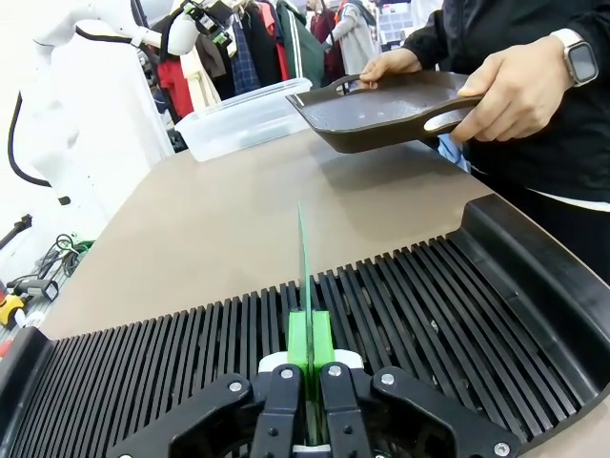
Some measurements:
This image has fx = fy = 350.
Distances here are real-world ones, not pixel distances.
[request] What distance is there between point (411, 216) and point (341, 292)?
[reply] 13.7 centimetres
[request] Point (66, 149) — depth?
[reply] 77.8 centimetres
[request] is point (46, 31) nearer to camera compared to point (341, 292)
Yes or no?
[reply] no
